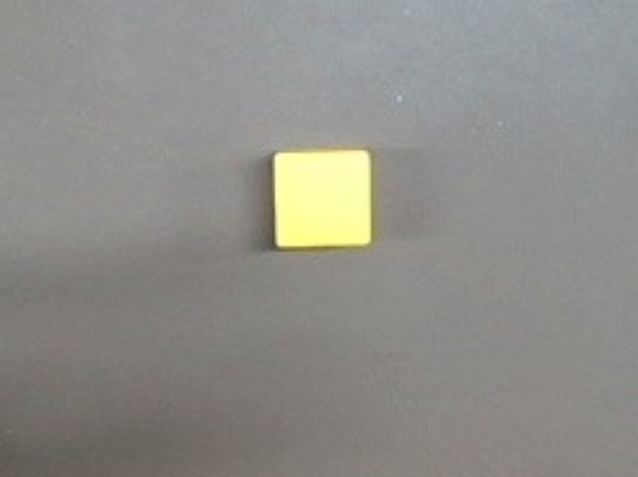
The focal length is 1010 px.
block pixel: 322,198
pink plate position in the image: Can't see any pink plate
